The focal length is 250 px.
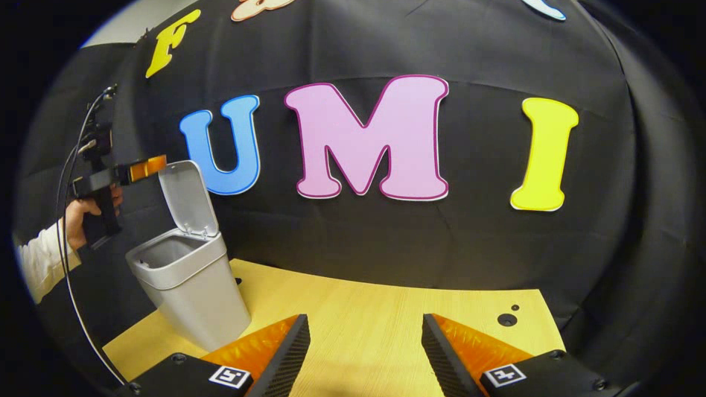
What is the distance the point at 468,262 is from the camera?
1.785 feet

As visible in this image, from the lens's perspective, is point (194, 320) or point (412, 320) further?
point (412, 320)

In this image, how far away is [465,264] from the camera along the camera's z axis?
1.802 feet

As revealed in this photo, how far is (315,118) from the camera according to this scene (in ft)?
1.651

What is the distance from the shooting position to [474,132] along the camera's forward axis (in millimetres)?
421

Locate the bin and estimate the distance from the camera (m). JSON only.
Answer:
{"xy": [191, 297], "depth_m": 0.362}

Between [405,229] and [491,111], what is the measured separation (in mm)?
367

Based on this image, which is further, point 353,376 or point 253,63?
point 253,63

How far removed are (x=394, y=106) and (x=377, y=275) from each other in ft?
1.654

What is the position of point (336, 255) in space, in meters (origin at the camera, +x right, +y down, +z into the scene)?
(-0.048, 0.181, 0.652)

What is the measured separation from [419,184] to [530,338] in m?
0.519

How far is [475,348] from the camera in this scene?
0.083 m

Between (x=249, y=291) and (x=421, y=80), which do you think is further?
(x=249, y=291)

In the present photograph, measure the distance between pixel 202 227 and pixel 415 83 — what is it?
1.963ft

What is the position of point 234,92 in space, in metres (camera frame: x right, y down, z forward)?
(-0.321, -0.329, 0.525)

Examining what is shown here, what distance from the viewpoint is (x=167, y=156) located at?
67.0 cm

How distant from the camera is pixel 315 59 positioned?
0.451 meters

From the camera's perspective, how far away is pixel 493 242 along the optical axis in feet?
1.636
